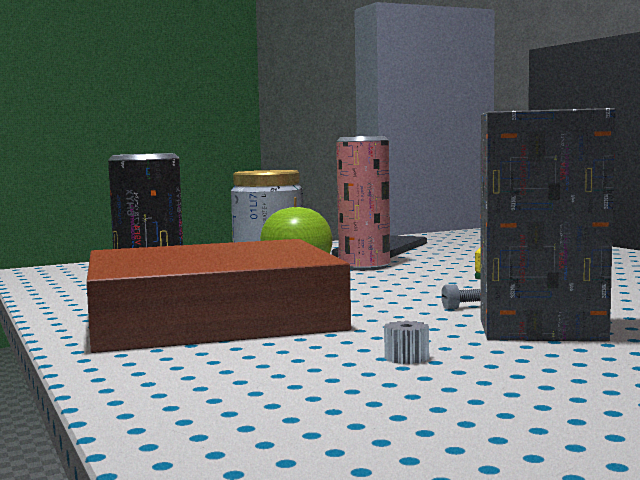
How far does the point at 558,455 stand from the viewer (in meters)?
0.330

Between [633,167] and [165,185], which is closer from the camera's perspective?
[165,185]

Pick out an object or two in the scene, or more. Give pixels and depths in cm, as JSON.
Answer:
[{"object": "gear", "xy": [406, 342], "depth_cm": 46.8}]

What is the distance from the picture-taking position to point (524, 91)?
130.60 inches

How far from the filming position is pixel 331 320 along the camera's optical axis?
547 millimetres

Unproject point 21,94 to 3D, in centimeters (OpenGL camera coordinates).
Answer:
(-133.4, 65.0, -355.1)

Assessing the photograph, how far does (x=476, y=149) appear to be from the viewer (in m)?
2.222

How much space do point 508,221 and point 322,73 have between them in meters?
3.734

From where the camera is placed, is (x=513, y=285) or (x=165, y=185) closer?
(x=513, y=285)

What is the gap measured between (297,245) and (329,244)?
135mm

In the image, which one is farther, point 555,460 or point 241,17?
point 241,17

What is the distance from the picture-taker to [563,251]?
1.651 feet

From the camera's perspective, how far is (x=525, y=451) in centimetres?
33.5

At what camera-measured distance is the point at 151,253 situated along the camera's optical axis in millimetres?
616

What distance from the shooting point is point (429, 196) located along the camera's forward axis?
2.168m

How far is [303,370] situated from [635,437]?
7.31 inches

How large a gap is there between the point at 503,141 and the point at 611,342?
0.145 meters

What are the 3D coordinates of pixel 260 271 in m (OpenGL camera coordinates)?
(-0.040, -0.021, -0.530)
